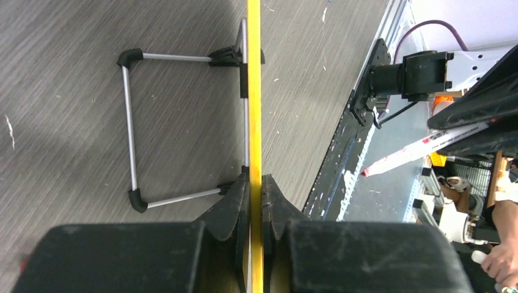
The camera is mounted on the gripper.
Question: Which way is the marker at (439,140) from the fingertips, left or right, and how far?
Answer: 111 millimeters right

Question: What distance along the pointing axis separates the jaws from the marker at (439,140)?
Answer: roughly 22 millimeters

